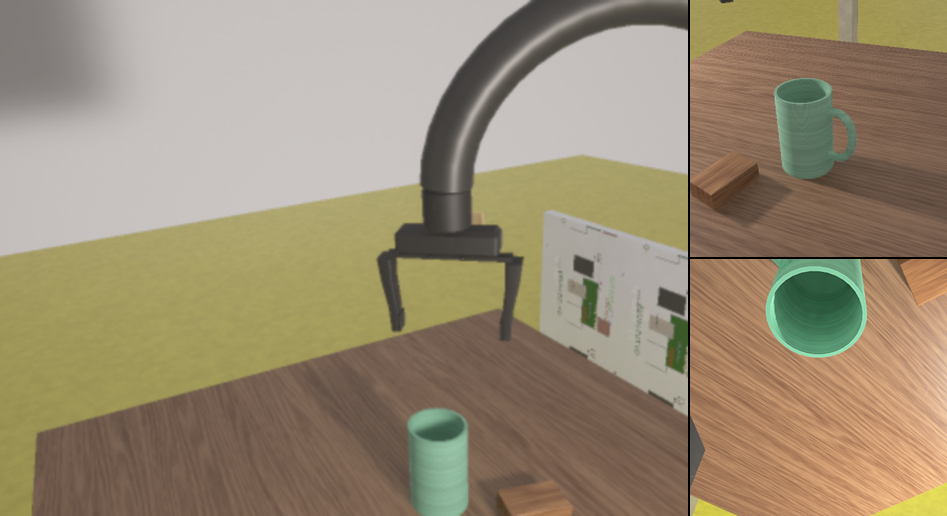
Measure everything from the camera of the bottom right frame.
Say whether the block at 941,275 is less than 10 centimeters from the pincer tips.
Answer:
no
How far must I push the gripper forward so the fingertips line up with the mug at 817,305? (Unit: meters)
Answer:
0.192 meters
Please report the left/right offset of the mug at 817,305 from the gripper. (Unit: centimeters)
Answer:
left by 2.1 centimeters
